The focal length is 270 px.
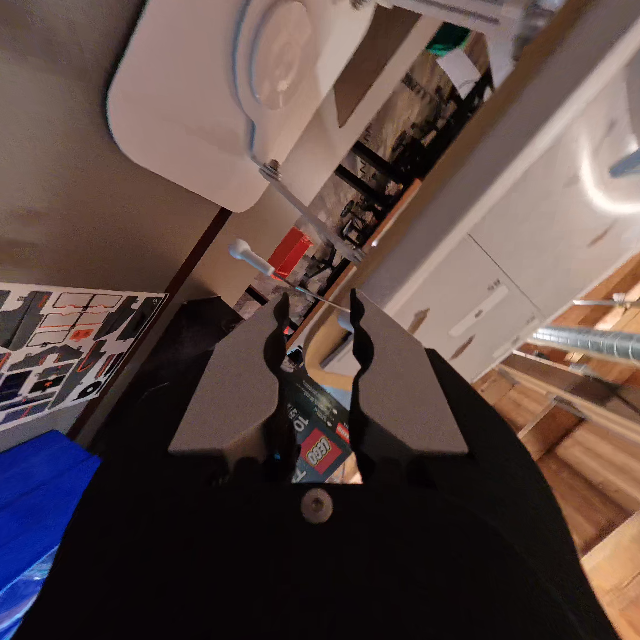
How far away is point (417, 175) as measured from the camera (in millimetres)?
1619

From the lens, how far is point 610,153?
158 mm

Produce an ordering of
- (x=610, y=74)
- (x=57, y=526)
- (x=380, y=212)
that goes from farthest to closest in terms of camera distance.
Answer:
(x=380, y=212), (x=57, y=526), (x=610, y=74)

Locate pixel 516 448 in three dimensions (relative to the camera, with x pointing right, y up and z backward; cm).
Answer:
(4.6, -3.0, -6.3)

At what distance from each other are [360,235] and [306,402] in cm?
438.8

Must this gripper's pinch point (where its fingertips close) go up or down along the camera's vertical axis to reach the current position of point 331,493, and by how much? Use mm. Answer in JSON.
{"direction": "down", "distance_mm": 48}

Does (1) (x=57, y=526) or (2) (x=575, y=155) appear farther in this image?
(1) (x=57, y=526)

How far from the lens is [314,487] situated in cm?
5.2

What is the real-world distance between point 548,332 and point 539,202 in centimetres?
365.1

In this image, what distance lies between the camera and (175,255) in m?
0.254

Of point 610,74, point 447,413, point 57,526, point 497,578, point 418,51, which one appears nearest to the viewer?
point 497,578

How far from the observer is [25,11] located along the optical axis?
100mm

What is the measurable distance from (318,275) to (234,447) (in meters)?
4.321

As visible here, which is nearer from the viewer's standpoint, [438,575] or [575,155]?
[438,575]

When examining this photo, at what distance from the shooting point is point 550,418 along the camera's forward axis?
2.878 meters

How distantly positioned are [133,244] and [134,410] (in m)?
0.241

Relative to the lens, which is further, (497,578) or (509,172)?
(509,172)

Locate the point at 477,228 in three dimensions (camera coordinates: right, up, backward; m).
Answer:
(0.088, 0.051, -0.149)

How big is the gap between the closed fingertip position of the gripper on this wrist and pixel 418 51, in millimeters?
445

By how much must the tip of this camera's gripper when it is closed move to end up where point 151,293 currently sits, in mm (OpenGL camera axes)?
(-165, 11, -109)

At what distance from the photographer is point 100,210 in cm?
17.0

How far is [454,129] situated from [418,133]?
279.2 centimetres

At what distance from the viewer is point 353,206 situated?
3.572 meters

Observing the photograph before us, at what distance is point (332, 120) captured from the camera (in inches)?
12.44

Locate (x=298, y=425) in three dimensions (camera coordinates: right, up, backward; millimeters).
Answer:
(-24, -119, -305)

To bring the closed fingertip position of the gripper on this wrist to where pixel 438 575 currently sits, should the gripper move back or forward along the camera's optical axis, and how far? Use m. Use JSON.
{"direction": "back", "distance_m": 0.111}

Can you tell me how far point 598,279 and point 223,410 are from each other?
339 millimetres
